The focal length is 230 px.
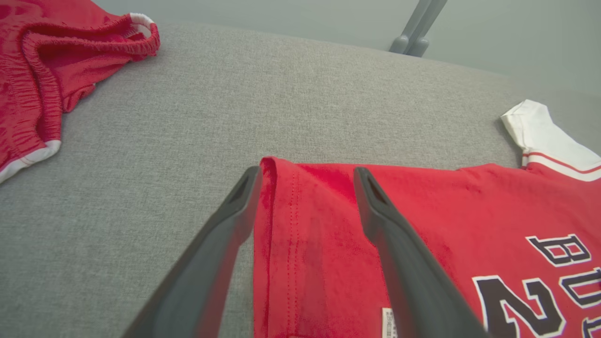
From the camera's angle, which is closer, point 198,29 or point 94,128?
point 94,128

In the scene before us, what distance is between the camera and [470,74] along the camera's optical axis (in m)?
0.326

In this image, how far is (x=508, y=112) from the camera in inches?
10.88

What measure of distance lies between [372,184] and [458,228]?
0.445 feet

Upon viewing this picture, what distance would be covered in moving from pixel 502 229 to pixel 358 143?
0.139m

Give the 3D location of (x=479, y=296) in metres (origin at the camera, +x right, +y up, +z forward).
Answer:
(0.123, -0.094, 0.152)

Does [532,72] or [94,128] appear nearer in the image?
[94,128]

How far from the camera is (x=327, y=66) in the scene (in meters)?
0.268

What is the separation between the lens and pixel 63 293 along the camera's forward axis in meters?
0.126

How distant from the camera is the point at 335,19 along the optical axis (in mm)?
554

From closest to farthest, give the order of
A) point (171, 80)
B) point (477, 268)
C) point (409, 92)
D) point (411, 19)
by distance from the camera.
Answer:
1. point (477, 268)
2. point (171, 80)
3. point (409, 92)
4. point (411, 19)

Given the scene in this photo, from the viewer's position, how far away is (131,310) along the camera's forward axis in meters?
0.128

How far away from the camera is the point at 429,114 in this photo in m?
0.249

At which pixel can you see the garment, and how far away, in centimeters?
[422, 225], 17.1 centimeters

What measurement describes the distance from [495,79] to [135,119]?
0.467 meters

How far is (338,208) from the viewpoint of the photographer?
0.166 metres

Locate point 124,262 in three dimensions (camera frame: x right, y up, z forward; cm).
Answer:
(-11.0, -6.3, 13.8)

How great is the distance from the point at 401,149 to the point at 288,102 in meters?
0.116
